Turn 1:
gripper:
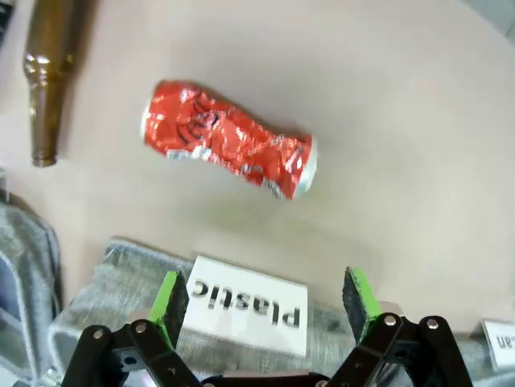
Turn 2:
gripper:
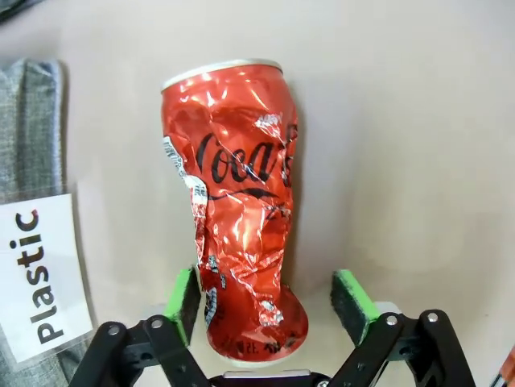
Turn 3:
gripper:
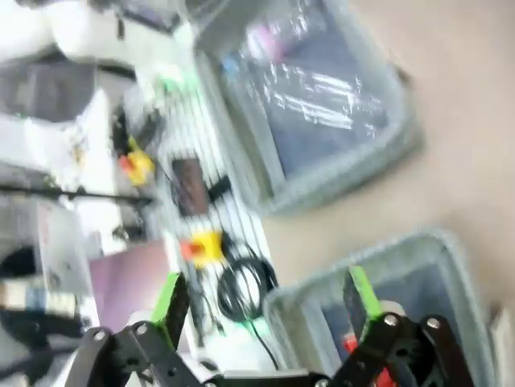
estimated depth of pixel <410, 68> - 29.8 cm
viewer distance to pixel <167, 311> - 11.3 cm
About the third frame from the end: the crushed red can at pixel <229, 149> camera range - 20.0 cm
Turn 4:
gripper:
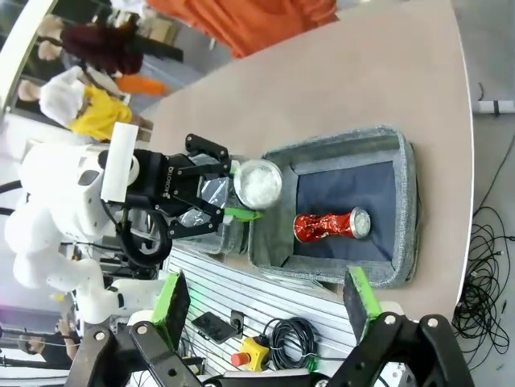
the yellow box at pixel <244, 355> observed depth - 69.3 cm
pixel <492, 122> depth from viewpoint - 98.7 cm
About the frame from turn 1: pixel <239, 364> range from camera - 19.0 cm
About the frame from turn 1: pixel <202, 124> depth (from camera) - 19.3 cm
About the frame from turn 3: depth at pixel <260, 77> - 43.2 cm
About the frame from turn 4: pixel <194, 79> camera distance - 211.5 cm
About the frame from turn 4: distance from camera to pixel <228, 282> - 89.7 cm
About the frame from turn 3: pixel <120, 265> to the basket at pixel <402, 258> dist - 75.7 cm
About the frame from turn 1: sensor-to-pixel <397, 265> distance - 26.6 cm
